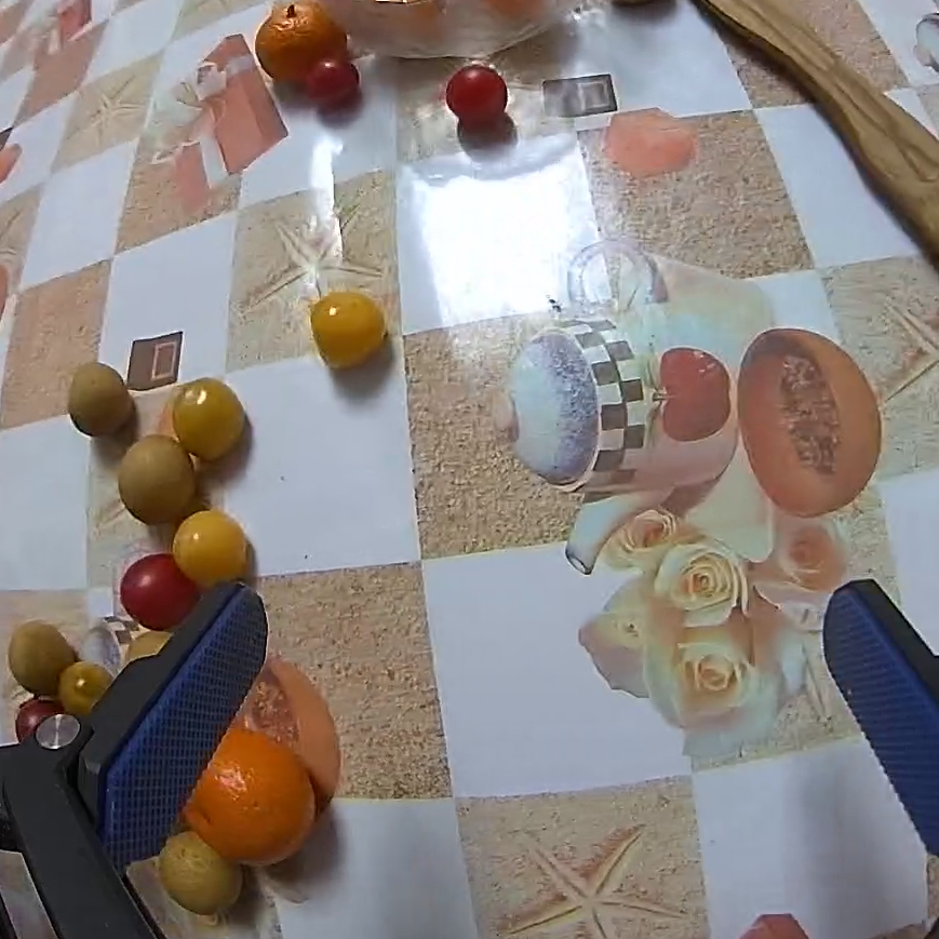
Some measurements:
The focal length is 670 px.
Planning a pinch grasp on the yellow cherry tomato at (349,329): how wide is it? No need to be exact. 22 mm.
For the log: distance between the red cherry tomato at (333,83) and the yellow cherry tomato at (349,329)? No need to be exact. 108 mm.
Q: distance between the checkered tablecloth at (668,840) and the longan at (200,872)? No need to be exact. 130 mm.
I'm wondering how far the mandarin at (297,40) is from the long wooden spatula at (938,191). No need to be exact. 233 mm.
